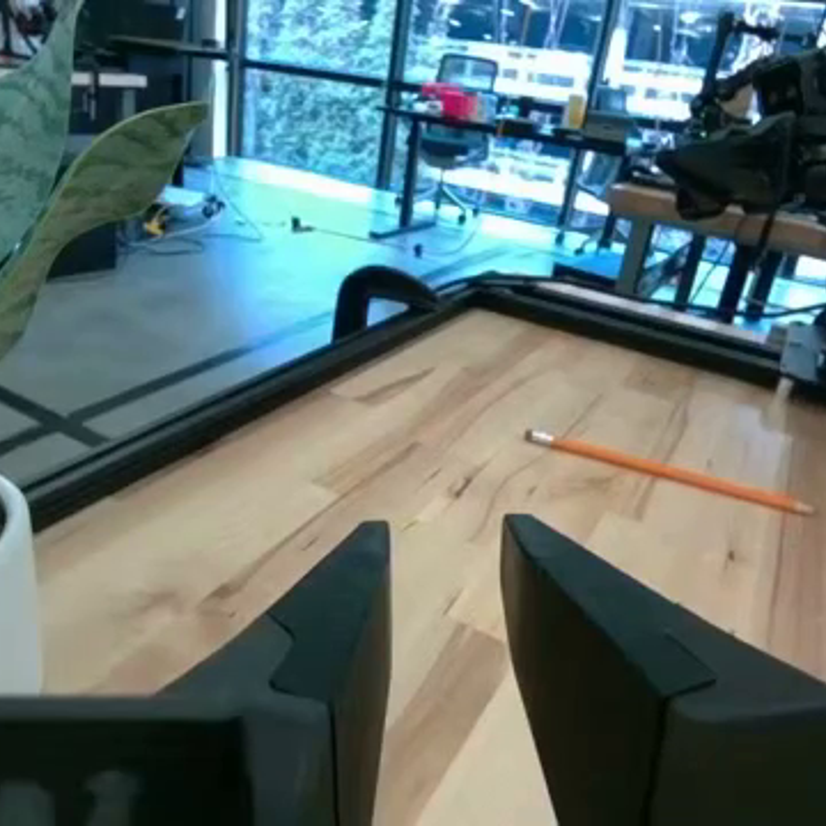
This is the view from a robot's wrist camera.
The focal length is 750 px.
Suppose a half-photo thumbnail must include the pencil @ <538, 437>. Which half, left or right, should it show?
Right
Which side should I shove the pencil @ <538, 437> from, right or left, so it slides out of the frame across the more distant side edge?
Right
